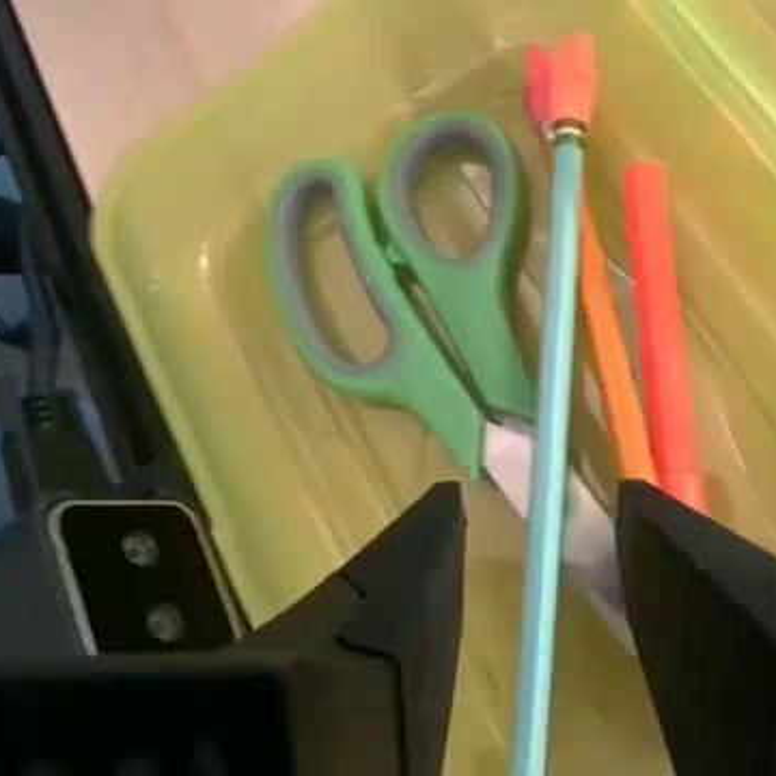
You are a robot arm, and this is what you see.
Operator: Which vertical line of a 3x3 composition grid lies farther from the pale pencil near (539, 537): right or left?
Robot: left
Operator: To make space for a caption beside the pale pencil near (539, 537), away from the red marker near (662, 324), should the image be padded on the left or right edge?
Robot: left
